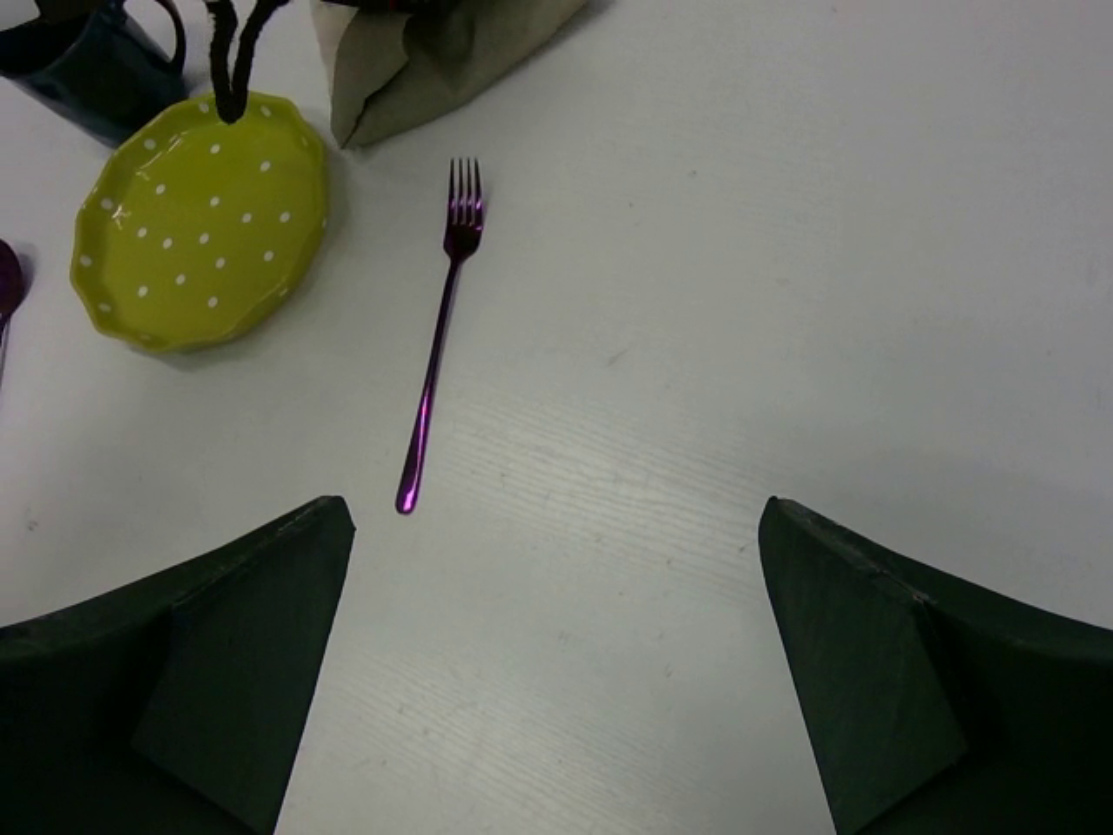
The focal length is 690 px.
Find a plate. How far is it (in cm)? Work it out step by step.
Location: (199, 225)
Opposite edges: (90, 320), (313, 128)
Apparent size = √((313 − 90)² + (320 − 128)²) = 294 px
True size ≈ 19.3 cm
Distance from the camera = focal length × true size ÷ apparent size = 690 × 19.3 ÷ 294 = 45.3 cm
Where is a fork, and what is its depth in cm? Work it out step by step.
Location: (440, 341)
Opposite edges: (417, 502), (473, 159)
Apparent size = √((473 − 417)² + (502 − 159)²) = 348 px
True size ≈ 21.2 cm
Distance from the camera = focal length × true size ÷ apparent size = 690 × 21.2 ÷ 348 = 42.0 cm
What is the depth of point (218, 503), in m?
0.410
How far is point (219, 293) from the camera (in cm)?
44.3
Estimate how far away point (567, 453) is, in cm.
36.4
